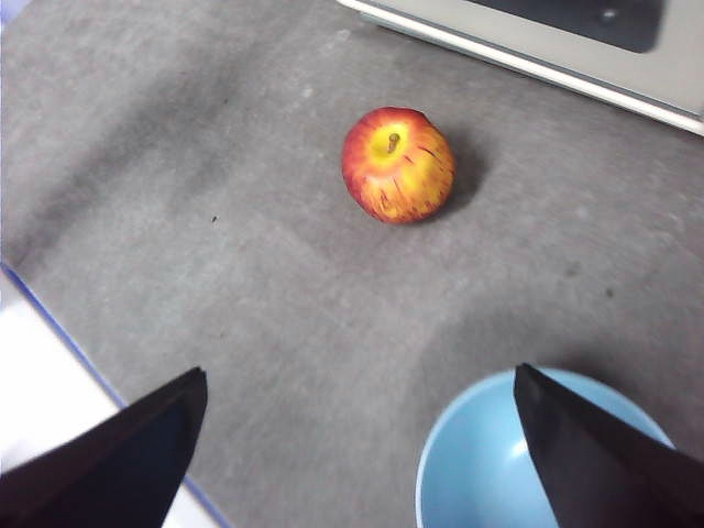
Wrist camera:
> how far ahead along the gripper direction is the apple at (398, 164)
0.206 m
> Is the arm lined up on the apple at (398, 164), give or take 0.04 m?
yes
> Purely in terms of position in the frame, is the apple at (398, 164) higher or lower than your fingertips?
higher
